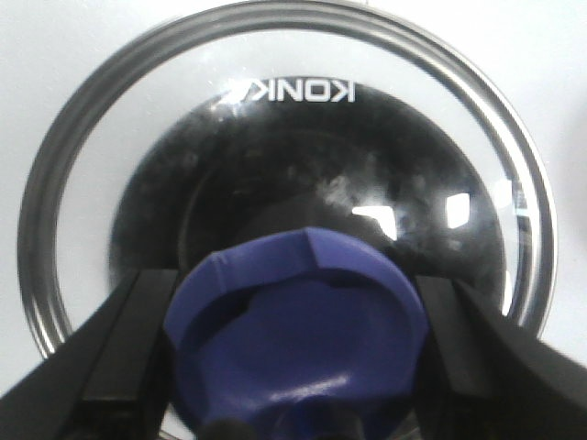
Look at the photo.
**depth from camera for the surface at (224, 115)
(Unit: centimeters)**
18.0 centimeters.

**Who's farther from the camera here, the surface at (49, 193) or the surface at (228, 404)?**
The surface at (49, 193).

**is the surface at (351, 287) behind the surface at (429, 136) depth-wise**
Nope.

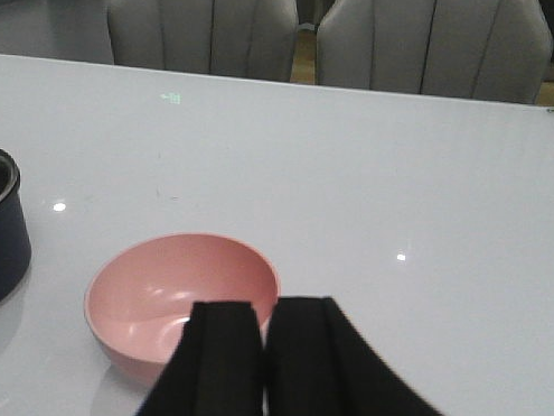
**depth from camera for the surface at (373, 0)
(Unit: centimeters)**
123.5 centimeters.

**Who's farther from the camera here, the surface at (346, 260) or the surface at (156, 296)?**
The surface at (346, 260).

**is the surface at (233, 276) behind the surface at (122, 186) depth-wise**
Nope.

